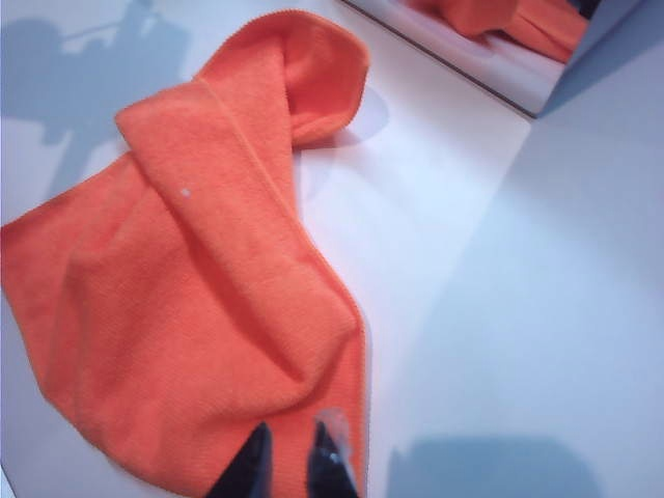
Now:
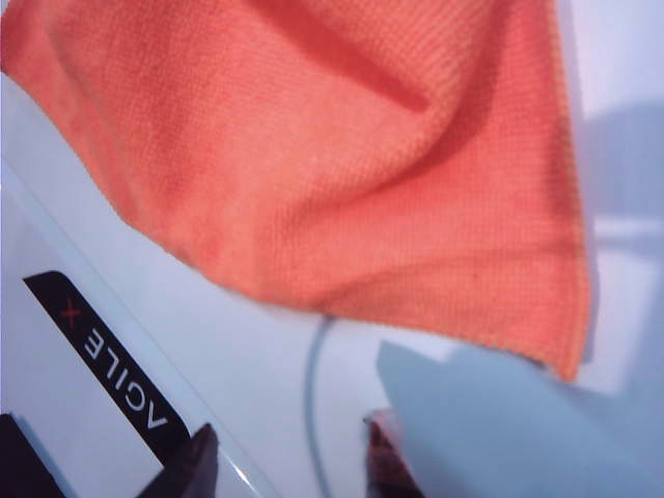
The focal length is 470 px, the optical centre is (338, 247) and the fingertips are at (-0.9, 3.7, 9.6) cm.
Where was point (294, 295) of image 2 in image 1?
[184, 477]
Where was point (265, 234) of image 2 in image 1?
[180, 431]
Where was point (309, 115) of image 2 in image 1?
[229, 361]
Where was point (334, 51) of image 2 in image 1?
[253, 331]
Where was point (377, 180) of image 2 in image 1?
[264, 412]
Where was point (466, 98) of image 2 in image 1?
[320, 381]
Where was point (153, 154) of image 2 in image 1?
[109, 356]
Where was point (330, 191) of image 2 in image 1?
[235, 412]
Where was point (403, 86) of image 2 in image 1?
[292, 367]
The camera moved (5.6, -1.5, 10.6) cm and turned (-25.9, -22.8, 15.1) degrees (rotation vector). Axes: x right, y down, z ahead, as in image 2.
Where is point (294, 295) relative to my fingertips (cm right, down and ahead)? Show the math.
In image 1: (184, 477)
Lens distortion: small
Corrected for the turn = (184, 477) rotated by (25.9, 22.8, -15.1) degrees = (413, 249)
Shift in x = 413 - 294 = 119 px
Pixels from centre = 413 - 338 = 75 px
Depth = (focal length * move right - pixels from centre * move ahead) / shift = (470 * 5.6 - 75 * 10.6) / 119 = (2632 - 795) / 119 = 1837 / 119 = 15.4 cm
Right of the camera = (x - centre x) * depth / focal length = (294 - 338) * 15.4 / 470 = -1.4 cm
Down from the camera = (y - centre y) * depth / focal length = (295 - 247) * 15.4 / 470 = 1.6 cm
Offset = (right, down, depth) - fingertips = (-1.4, 1.6, 15.4) - (-0.9, 3.7, 9.6) = (-0.5, -2.1, 5.8) cm
Is that point where the fingertips would close? no
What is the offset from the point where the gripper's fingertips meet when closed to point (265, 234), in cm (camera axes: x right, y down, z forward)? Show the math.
In image 1: (180, 431)
Lens distortion: small
Corrected for the turn = (180, 431) rotated by (25.9, 22.8, -15.1) degrees = (398, 214)
Shift in x = 398 - 265 = 133 px
Pixels from centre = 398 - 338 = 60 px
Depth = (focal length * move right - pixels from centre * move ahead) / shift = (470 * 5.6 - 60 * 10.6) / 133 = (2632 - 636) / 133 = 1996 / 133 = 15.0 cm
Right of the camera = (x - centre x) * depth / focal length = (265 - 338) * 15.0 / 470 = -2.3 cm
Down from the camera = (y - centre y) * depth / focal length = (234 - 247) * 15.0 / 470 = -0.4 cm
Offset = (right, down, depth) - fingertips = (-2.3, -0.4, 15.0) - (-0.9, 3.7, 9.6) = (-1.4, -4.1, 5.4) cm
Is that point where the fingertips would close? no
